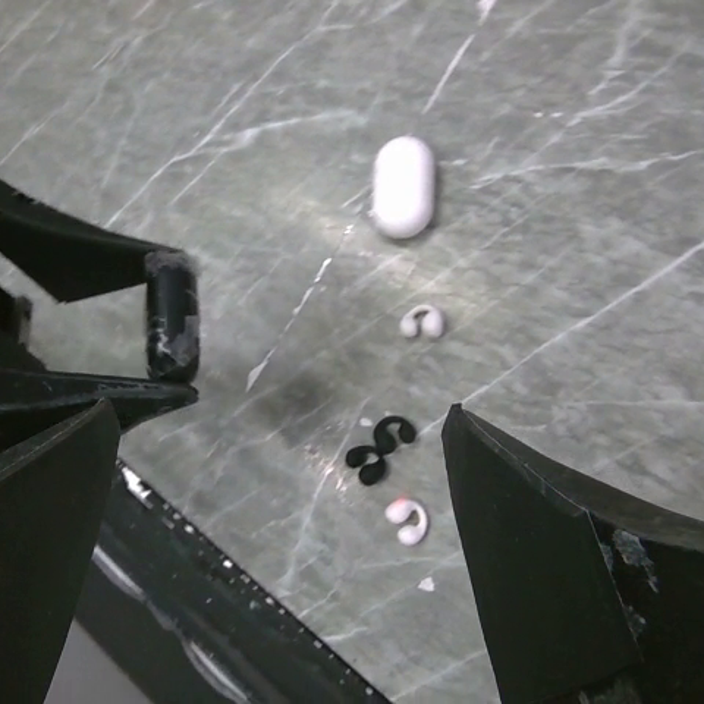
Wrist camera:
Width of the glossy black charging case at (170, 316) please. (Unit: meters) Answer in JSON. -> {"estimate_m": 0.023}
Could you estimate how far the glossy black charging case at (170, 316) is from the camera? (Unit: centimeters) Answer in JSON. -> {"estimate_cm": 25.3}
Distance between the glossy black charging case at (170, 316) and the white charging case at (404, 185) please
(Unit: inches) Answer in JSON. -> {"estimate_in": 7.7}
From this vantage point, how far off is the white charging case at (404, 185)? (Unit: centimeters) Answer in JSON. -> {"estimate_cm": 37.2}
